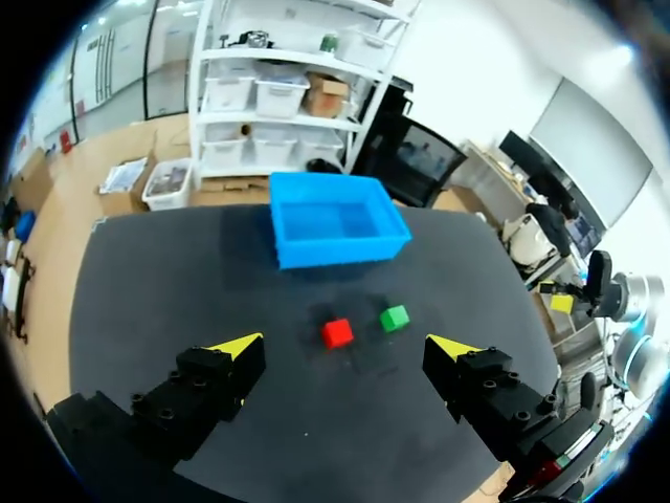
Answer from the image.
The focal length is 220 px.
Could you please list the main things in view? A blue bin, a red cube and a green cube on a dark table, two black gripper fingers with yellow tips, and white shelves holding containers.
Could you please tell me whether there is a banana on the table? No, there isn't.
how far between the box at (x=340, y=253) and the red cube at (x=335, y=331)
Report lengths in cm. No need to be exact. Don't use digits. twelve centimetres
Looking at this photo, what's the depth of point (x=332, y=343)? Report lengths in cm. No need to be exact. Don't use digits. twenty-seven centimetres
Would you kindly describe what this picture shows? A robot gripper's view looks over a dark tabletop with two small coloured cubes and an open blue bin, in a bright room with storage shelves and other equipment behind.
